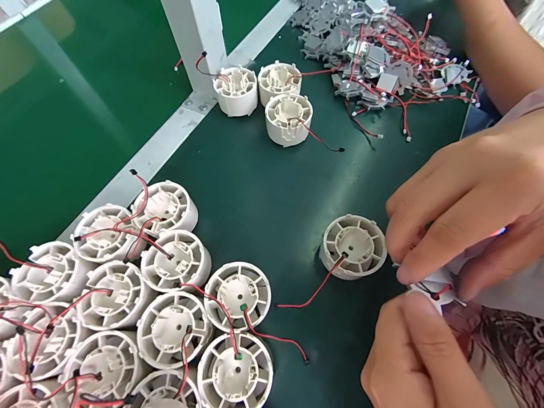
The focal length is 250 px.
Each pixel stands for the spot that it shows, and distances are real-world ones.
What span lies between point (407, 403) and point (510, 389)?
139 mm

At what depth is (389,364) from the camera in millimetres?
129

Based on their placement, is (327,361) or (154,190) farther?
(154,190)

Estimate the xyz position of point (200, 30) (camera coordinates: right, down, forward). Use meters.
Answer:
(-0.075, -0.181, 0.261)

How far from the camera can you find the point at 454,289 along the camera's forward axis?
0.15 metres

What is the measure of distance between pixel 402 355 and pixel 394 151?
0.23 m

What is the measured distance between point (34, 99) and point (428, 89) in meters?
0.77

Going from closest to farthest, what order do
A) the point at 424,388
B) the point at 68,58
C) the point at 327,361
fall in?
the point at 424,388, the point at 327,361, the point at 68,58

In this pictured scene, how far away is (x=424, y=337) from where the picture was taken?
5.03 inches

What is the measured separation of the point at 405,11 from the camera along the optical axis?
46.4 centimetres

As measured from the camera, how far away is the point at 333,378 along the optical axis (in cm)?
20.2

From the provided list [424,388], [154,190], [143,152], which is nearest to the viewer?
[424,388]

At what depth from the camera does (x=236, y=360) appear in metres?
0.19

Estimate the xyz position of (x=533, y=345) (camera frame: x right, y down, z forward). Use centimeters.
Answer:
(19.3, 10.5, 18.4)

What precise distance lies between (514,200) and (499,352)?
0.17 m

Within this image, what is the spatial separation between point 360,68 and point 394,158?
0.428ft

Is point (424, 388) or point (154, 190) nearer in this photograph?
point (424, 388)

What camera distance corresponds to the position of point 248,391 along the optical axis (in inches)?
6.89

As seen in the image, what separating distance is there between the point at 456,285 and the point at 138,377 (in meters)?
0.22

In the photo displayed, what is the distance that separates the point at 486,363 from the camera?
8.24 inches

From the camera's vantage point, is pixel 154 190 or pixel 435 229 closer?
pixel 435 229

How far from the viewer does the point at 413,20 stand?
1.512 ft

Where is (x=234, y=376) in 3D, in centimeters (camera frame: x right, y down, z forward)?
(-2.7, 12.8, 18.5)
